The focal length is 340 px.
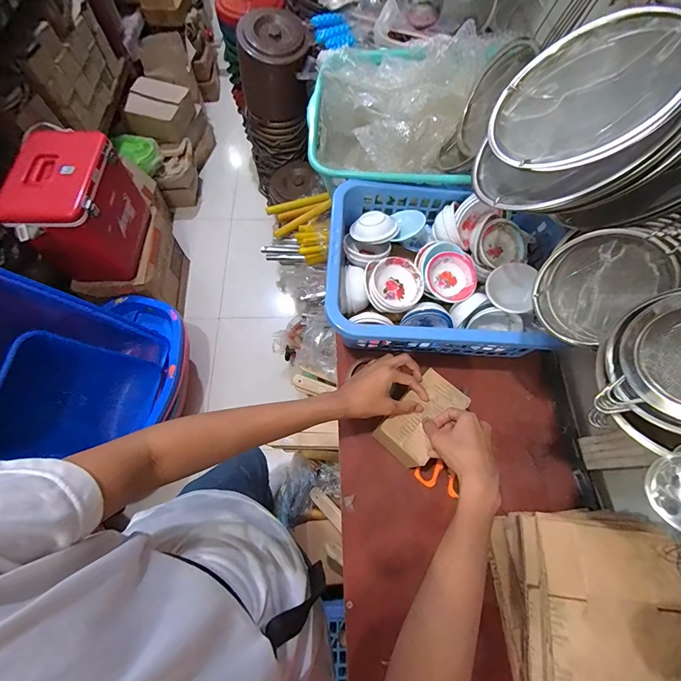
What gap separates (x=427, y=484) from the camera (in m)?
0.551

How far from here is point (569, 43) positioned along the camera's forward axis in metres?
0.349

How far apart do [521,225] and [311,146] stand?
0.445m

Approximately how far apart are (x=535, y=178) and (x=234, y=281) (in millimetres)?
2125

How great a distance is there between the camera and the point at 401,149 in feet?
2.119

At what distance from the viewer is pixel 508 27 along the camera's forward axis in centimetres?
73.7

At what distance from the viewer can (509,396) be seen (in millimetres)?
616

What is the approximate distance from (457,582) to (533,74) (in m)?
0.542

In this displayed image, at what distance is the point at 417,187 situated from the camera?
641 mm

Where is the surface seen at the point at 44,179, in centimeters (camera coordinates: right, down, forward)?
(-88.0, -47.9, 101.7)

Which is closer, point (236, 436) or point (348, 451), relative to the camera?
point (236, 436)

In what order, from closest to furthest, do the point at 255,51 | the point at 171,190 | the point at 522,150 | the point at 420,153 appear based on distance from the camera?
the point at 522,150
the point at 420,153
the point at 255,51
the point at 171,190

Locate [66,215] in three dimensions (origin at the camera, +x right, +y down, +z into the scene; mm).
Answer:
(-773, -353, 965)

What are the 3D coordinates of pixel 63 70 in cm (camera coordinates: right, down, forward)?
(-102.2, -99.6, 126.1)

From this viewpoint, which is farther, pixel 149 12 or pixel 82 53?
pixel 149 12

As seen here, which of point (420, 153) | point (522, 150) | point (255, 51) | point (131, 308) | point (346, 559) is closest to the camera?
point (522, 150)

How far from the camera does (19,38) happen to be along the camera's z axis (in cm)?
108.0

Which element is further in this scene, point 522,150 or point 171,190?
point 171,190

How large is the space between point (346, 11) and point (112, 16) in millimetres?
1344

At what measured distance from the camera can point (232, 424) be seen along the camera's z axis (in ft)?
1.321

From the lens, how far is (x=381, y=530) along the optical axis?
52.8 cm

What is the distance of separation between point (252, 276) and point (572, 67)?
214.0cm

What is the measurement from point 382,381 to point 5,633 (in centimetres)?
40.0
